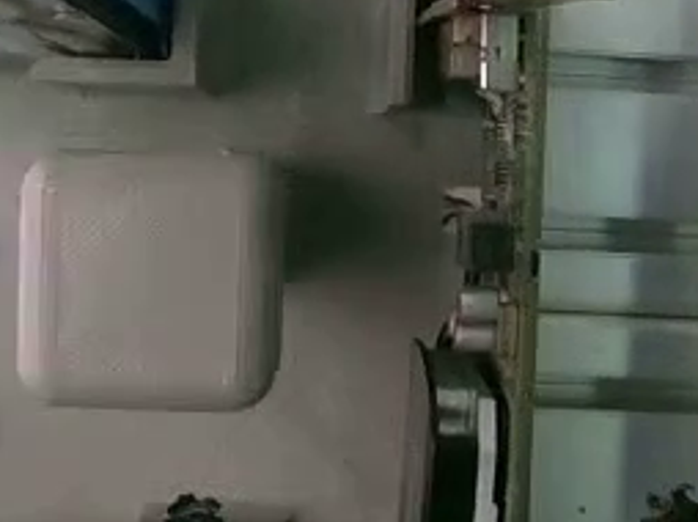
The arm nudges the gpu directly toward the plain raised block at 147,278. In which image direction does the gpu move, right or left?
left
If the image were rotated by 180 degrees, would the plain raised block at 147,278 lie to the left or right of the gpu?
right
